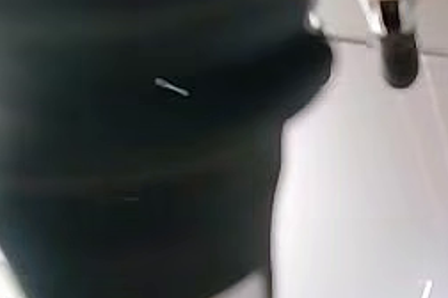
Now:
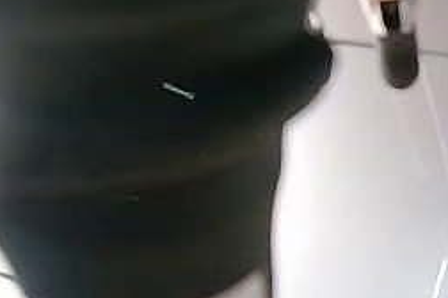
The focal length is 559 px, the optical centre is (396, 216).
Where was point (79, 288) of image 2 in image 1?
on the gripper
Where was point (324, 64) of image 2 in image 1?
on the gripper
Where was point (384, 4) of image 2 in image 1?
on the gripper
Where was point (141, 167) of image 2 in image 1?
on the gripper
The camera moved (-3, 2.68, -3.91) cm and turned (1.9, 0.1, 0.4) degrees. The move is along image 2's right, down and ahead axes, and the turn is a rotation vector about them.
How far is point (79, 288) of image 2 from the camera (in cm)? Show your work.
Same point in image 1: it moves with the camera, so can't triangulate
Depth by eye ~ 6.3 cm
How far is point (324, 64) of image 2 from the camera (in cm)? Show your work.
Same point in image 1: it moves with the camera, so can't triangulate
Depth by eye ~ 6.6 cm
